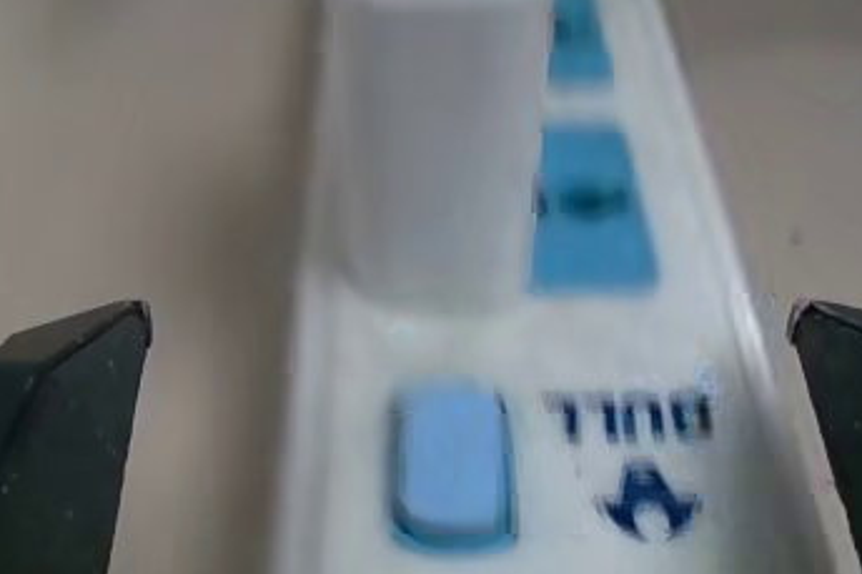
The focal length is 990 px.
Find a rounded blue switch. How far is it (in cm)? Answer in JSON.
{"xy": [449, 464], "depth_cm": 11.0}
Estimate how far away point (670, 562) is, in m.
0.10
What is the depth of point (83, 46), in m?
0.22
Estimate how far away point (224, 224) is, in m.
0.18
